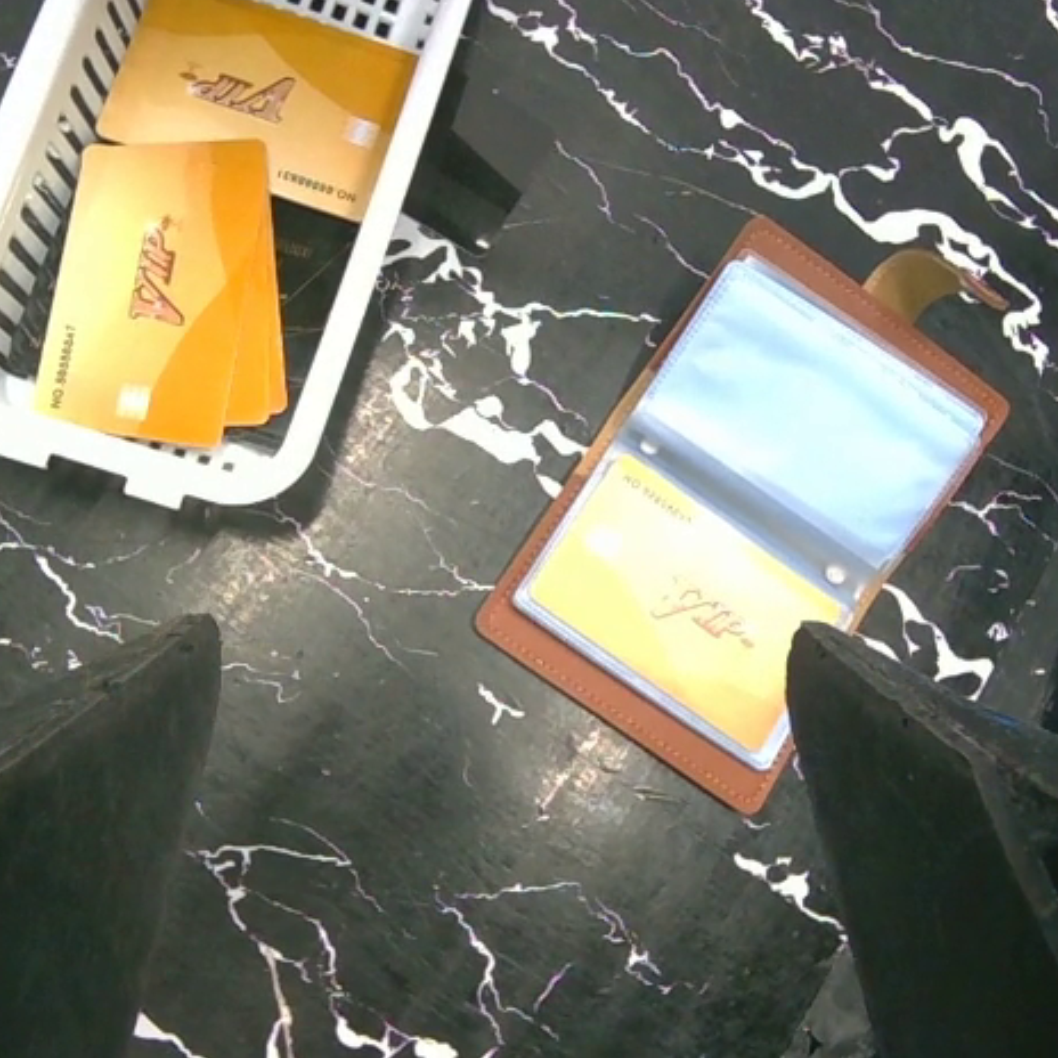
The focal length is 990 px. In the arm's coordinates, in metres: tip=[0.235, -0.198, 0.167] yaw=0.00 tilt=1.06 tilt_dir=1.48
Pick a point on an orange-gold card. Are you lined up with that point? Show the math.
Orange-gold card: pixel (238, 69)
Spot straight below the gripper: (418, 672)
Offset right in the picture ≈ -0.061 m
Offset up in the picture ≈ 0.182 m
Picture right, in the arm's axes = (cos(yaw), sin(yaw)) = (cos(0.00), sin(0.00)) = (1.000, 0.000)
Picture up, in the arm's axes = (-sin(yaw), cos(yaw)) = (0.000, 1.000)
Move = offset right × picture right + offset up × picture up = -0.061 × (1.000, 0.000) + 0.182 × (0.000, 1.000) = (-0.061, 0.182) m
Goal = tip + move = (0.235, -0.198) + (-0.061, 0.182) = (0.174, -0.016) m
Length of the move = √((-0.061)² + 0.182²) = 0.192 m
Lined up (within 0.02 m)? 0.192 ≥ 0.02, so no
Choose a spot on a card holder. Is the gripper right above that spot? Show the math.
Card holder: pixel (803, 425)
Spot straight below the gripper: (418, 672)
Offset right in the picture ≈ 0.115 m
Offset up in the picture ≈ 0.075 m
Picture right, in the arm's axes = (cos(yaw), sin(yaw)) = (cos(0.00), sin(0.00)) = (1.000, 0.000)
Picture up, in the arm's axes = (-sin(yaw), cos(yaw)) = (0.000, 1.000)
Move = offset right × picture right + offset up × picture up = 0.115 × (1.000, 0.000) + 0.075 × (0.000, 1.000) = (0.115, 0.075) m
Goal = tip + move = (0.235, -0.198) + (0.115, 0.075) = (0.350, -0.123) m
Length of the move = √(0.115² + 0.075²) = 0.137 m
Lined up (within 0.02 m)? 0.137 ≥ 0.02, so no
